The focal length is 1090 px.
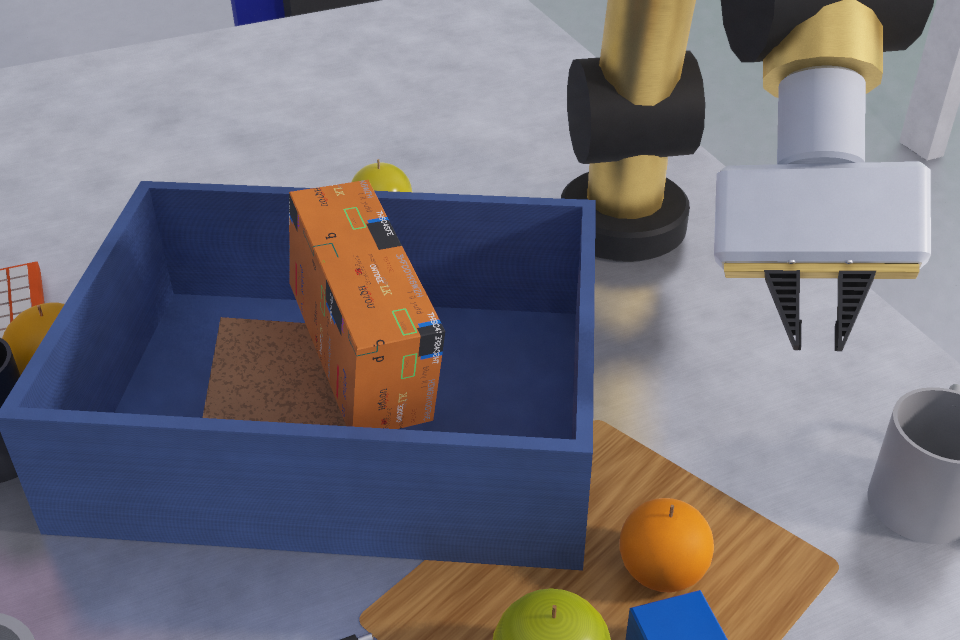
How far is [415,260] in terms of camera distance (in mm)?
982

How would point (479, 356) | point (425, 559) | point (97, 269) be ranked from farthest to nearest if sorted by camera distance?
point (479, 356) → point (97, 269) → point (425, 559)

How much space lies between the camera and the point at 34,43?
3401 mm

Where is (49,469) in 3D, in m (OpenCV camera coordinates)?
(-0.300, 0.104, 0.763)

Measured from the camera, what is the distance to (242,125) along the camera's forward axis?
128.9 centimetres

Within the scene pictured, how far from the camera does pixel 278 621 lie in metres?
0.75

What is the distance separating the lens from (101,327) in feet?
2.86

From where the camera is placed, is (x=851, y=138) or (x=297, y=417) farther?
(x=297, y=417)

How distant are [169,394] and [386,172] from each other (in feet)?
1.05

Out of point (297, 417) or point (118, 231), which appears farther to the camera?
point (118, 231)

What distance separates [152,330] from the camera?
98.2 cm

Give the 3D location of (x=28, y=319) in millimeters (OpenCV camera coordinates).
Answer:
(-367, 0, 890)

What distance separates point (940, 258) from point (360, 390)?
6.898 feet

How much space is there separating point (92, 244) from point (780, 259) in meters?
0.71

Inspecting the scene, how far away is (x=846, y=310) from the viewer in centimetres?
68.3

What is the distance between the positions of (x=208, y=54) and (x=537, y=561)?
0.93 m

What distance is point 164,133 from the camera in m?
1.27
